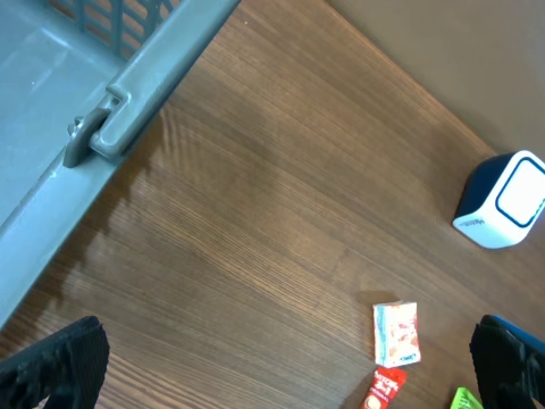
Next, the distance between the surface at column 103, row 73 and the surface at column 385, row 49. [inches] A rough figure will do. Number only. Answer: 15
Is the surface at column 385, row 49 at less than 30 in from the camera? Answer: Yes.
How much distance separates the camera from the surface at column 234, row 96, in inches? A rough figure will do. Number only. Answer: 17
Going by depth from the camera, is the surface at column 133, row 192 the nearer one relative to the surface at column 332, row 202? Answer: Yes.
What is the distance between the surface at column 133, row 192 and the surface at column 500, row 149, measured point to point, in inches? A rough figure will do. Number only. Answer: 22
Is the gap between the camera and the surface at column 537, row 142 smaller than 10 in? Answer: No.
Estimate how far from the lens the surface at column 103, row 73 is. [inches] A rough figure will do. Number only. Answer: 15
